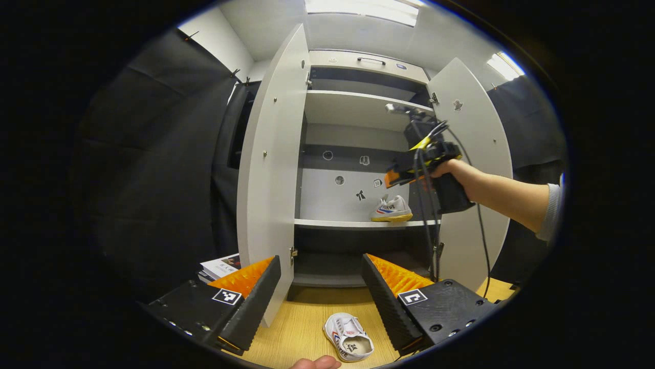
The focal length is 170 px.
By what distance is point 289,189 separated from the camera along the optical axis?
1.315ft

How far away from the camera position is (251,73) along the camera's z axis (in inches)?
48.76

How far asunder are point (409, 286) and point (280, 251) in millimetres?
302

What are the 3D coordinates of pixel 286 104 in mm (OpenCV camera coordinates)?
(-86, -195, 301)

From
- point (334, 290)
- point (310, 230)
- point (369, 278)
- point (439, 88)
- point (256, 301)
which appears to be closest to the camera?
point (256, 301)

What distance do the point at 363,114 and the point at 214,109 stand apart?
0.94 meters

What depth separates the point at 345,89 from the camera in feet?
2.22

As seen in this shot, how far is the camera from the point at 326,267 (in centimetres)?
56.4

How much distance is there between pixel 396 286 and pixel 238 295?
0.10m

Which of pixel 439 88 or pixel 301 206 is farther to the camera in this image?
pixel 301 206

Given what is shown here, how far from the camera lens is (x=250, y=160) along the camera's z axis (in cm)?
18.5

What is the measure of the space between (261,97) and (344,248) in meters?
0.77

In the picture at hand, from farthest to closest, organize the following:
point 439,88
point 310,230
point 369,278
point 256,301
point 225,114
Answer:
point 225,114
point 310,230
point 439,88
point 369,278
point 256,301

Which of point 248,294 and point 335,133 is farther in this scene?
point 335,133

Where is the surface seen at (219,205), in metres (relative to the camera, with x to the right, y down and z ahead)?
(-0.660, 0.135, 0.847)

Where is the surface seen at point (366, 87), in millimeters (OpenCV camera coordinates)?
(189, -532, 631)

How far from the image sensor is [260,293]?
0.09 metres

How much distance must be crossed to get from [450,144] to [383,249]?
70.6 centimetres

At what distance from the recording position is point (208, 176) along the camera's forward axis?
31.65 inches

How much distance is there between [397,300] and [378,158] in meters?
0.77

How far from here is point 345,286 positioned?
0.45m

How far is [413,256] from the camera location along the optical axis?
619 millimetres

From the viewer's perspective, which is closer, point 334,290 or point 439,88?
point 439,88
